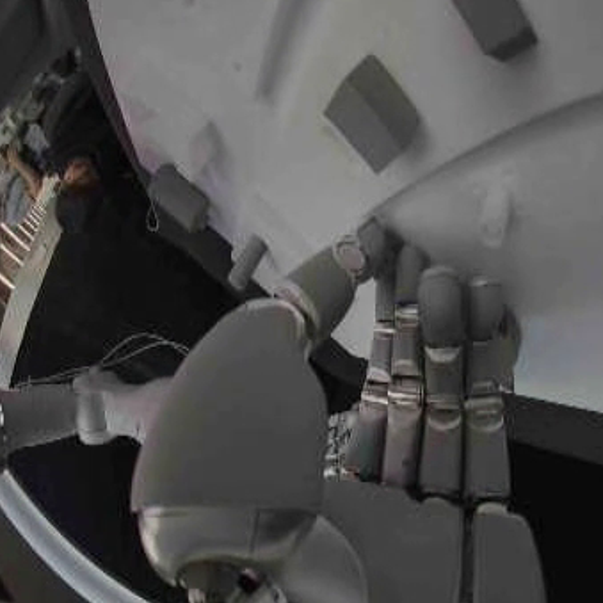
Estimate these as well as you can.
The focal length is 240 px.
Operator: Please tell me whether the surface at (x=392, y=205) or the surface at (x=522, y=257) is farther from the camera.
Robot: surface at (x=392, y=205)
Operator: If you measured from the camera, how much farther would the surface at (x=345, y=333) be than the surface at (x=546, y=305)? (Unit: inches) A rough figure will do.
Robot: 8
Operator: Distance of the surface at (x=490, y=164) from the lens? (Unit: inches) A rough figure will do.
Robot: 2
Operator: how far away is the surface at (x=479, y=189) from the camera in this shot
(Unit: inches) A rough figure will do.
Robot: 3
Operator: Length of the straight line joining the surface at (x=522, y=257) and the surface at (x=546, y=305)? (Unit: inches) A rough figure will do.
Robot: 1
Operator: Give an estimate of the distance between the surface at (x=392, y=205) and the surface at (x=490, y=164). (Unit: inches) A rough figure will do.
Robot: 2
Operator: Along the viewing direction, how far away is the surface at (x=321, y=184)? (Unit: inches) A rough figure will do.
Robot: 5
